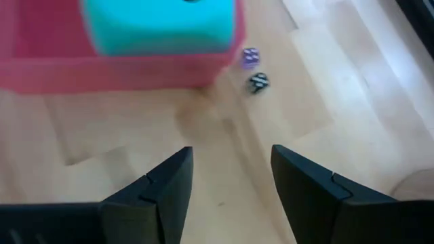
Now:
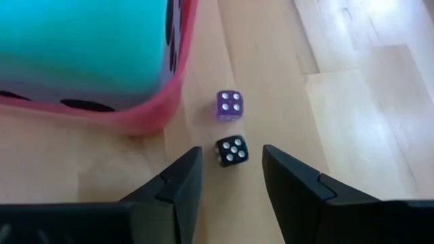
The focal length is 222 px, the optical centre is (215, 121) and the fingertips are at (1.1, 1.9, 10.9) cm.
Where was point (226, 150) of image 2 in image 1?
[254, 81]
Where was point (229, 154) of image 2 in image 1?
[256, 82]
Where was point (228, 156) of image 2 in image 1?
[256, 84]
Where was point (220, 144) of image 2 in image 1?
[250, 78]
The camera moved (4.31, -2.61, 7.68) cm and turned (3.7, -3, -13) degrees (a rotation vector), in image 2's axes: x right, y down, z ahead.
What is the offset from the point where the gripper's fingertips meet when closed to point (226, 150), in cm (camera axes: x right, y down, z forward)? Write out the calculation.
In image 1: (254, 81)
Lens distortion: small
Corrected for the turn = (254, 81) rotated by (-3.7, 3, 13) degrees = (272, 106)
Parallax in x = 272 - 226 = 46 px
Pixels from centre = 272 - 215 = 57 px
Depth = (focal length × move right - pixels from centre × move ahead) / parallax = (222 × 4.31 - 57 × 7.68) / 46 = (956.82 - 437.76) / 46 = 519.06 / 46 = 11.3 cm
Right of the camera = (x - centre x) × depth / focal length = (226 - 215) × 11.3 / 222 = 0.6 cm
Down from the camera = (y - centre y) × depth / focal length = (150 - 121) × 11.3 / 222 = 1.5 cm
From the fingertips = (right, down, depth) - fingertips = (0.6, 1.5, 11.3) - (1.1, 1.9, 10.9) = (-0.5, -0.4, 0.4) cm
Is that point where the fingertips would close? yes
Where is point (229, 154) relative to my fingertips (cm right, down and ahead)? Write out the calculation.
In image 1: (256, 82)
Lens distortion: small
Corrected for the turn = (256, 82) rotated by (-3.7, 3, 13) degrees = (274, 108)
Parallax in y = 108 - 154 = -46 px
Pixels from centre = 108 - 121 = -13 px
Depth = (focal length × move down - pixels from centre × move ahead) / parallax = (222 × (-2.61) - (-13) × 7.68) / (-46) = (-579.42 - (-99.84)) / (-46) = -479.58 / (-46) = 10.4 cm
Right of the camera = (x - centre x) × depth / focal length = (229 - 215) × 10.4 / 222 = 0.7 cm
Down from the camera = (y - centre y) × depth / focal length = (154 - 121) × 10.4 / 222 = 1.5 cm
From the fingertips = (right, down, depth) - fingertips = (0.7, 1.5, 10.4) - (1.1, 1.9, 10.9) = (-0.4, -0.4, -0.5) cm
Is that point where the fingertips would close? yes
